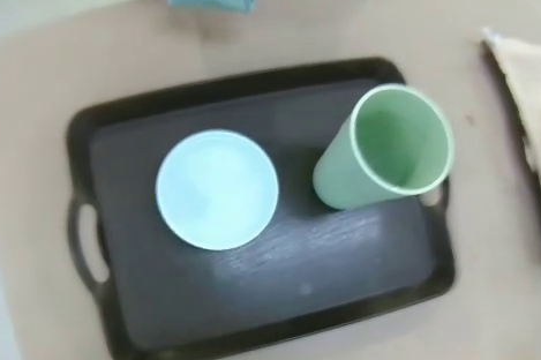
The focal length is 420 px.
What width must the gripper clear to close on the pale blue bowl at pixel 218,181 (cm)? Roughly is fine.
12 cm
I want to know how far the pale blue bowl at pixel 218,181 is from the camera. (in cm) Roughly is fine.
41 cm
